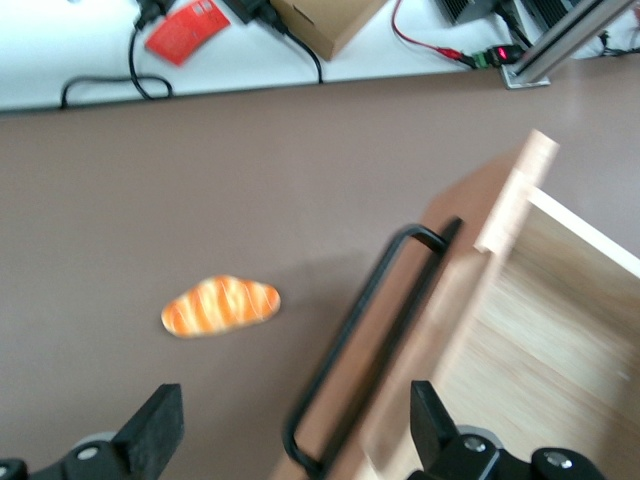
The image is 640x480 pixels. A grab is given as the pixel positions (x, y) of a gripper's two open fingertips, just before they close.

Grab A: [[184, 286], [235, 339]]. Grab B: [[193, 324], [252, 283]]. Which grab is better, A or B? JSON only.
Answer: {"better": "A", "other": "too_narrow"}

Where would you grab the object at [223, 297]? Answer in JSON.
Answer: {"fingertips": [[216, 270], [231, 337]]}

